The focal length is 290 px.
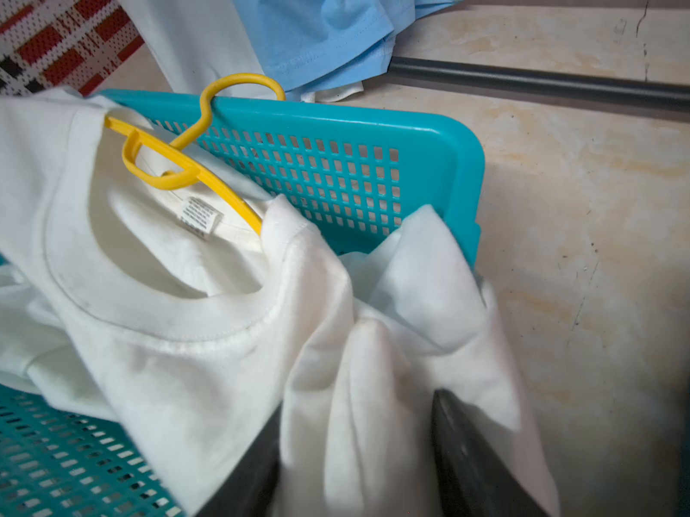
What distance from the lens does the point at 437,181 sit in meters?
0.169

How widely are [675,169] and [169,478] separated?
14.65 inches

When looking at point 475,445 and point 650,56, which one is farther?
point 650,56

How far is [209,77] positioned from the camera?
33.7 centimetres

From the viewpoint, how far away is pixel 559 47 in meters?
0.299

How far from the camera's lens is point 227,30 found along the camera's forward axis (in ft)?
1.093

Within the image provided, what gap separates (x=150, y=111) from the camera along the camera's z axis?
0.248m

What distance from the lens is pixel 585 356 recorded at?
181mm

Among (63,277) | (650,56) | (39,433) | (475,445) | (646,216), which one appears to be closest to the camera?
(475,445)

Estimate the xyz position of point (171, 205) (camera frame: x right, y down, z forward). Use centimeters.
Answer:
(-10.7, -3.1, 18.8)

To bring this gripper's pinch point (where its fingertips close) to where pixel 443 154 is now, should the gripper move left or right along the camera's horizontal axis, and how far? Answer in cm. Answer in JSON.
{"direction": "right", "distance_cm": 4.8}

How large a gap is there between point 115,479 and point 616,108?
0.441 metres

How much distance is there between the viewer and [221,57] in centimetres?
34.0

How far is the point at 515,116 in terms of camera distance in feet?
0.901

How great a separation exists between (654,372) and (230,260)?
265 mm

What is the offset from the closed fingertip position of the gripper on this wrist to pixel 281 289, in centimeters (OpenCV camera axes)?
(-3.1, -3.8, 1.8)

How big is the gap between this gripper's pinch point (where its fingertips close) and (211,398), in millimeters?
63

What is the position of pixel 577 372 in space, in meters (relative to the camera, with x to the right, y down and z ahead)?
(0.151, 0.069, 0.178)

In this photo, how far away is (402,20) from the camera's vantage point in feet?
1.056

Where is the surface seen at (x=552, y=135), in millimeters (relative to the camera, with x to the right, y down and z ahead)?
(193, -107, 255)

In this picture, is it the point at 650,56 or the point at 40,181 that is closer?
the point at 40,181

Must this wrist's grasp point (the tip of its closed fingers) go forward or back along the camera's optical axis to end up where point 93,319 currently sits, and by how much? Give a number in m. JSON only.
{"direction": "forward", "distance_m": 0.046}

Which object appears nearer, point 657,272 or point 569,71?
point 657,272

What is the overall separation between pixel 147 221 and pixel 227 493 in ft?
0.534

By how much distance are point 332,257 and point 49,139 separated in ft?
0.672

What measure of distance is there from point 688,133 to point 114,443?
0.473 meters

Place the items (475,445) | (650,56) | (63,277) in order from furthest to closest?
(650,56) → (63,277) → (475,445)
